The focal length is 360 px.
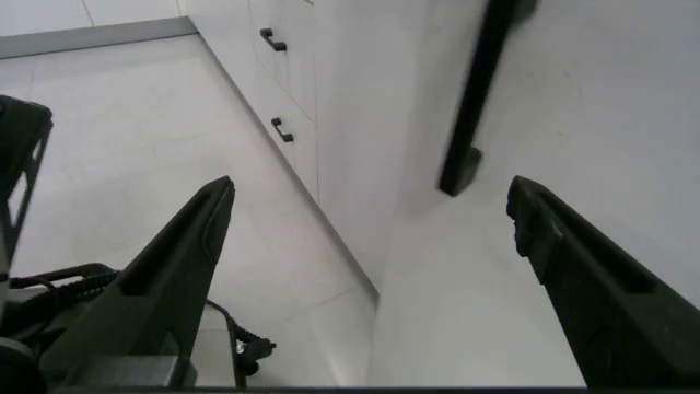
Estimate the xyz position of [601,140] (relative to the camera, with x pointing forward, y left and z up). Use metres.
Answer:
(0.225, -0.163, 0.036)

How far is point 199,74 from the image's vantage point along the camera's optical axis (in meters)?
1.44

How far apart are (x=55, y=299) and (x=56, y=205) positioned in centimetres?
63.3

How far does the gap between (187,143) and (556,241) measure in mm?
1210

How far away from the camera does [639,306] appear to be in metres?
0.07

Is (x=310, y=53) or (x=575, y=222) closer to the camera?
(x=575, y=222)

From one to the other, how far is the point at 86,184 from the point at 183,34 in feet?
3.18

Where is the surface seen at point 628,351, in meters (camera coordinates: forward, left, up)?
(0.068, -0.055, -0.030)

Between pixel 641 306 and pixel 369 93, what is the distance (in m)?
0.46

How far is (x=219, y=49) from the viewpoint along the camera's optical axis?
1.26 meters

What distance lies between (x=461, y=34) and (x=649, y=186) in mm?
186

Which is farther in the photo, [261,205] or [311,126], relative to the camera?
[261,205]

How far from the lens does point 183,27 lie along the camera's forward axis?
5.425ft

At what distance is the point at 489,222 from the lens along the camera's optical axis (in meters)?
0.34

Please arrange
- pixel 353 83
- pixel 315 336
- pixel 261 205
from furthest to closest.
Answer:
pixel 261 205, pixel 315 336, pixel 353 83

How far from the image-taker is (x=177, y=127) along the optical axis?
1.21 metres

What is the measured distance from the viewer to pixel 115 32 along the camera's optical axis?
1.56 meters

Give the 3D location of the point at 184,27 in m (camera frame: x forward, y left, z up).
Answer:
(1.655, 0.753, 0.788)

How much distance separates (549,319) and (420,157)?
0.21 metres

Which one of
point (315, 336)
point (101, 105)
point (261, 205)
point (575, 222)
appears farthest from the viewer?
point (101, 105)

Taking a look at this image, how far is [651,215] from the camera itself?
0.691ft

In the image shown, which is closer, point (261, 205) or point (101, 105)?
point (261, 205)

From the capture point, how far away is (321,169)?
2.508 feet
